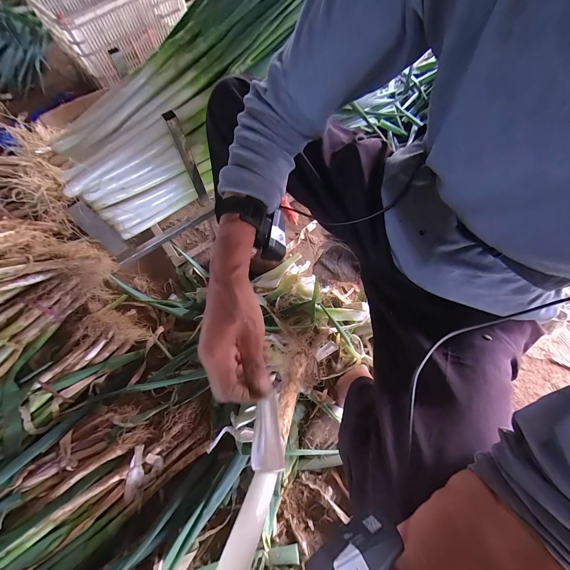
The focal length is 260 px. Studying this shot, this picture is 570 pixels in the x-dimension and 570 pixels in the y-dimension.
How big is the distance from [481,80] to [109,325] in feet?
2.949

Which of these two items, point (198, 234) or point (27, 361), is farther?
point (198, 234)

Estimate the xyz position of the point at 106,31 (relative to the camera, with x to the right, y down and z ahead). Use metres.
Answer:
(-0.740, -1.052, 1.091)

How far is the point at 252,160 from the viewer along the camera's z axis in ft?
1.010

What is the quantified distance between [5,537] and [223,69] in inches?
44.08

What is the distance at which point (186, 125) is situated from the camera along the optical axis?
0.561m

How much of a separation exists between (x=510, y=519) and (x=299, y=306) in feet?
1.763

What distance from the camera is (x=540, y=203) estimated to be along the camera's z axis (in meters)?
0.220

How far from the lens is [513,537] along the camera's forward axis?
0.190 meters

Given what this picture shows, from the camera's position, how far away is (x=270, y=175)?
0.325 metres

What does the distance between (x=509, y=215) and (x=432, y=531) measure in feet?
0.914

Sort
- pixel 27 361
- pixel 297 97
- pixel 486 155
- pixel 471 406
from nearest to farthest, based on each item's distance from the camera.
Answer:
pixel 486 155 → pixel 297 97 → pixel 471 406 → pixel 27 361

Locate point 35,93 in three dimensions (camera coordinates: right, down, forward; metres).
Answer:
(-1.365, -1.046, 1.439)

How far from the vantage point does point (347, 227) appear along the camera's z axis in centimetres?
48.1

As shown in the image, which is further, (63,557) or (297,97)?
(63,557)

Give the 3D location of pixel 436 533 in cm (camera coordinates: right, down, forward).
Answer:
(11.9, 19.5, 20.6)

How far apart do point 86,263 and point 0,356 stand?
30.4 centimetres

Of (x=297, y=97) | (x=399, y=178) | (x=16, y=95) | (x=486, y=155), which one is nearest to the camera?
(x=486, y=155)

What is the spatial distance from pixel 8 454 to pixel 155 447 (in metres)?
0.334

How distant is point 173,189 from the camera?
0.687 m

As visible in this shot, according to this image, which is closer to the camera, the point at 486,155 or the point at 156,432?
the point at 486,155

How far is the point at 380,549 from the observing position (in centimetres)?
19.0

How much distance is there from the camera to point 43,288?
2.457 ft
